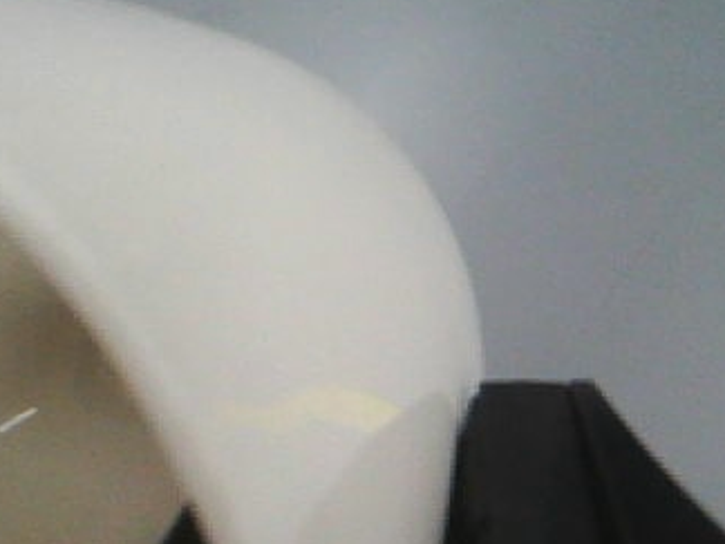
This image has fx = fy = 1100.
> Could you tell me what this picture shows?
It is a blurry close-up of a smooth, curved white object with a rounded edge, with a dark shape at the lower right and a plain grey background.
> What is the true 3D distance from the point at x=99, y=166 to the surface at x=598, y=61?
The distance is about 1.39 metres.
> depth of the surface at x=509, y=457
I'd estimate 0.11 metres.
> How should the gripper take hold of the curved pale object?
Gently, without squeezing too hard.
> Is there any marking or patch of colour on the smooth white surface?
Yes, there is a faint, wavy pale-yellow streak near its lower part.
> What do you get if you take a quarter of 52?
Thirteen
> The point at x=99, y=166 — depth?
About 0.11 metres from the camera.
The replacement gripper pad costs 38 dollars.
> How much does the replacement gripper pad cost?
The replacement gripper pad costs 38 dollars.
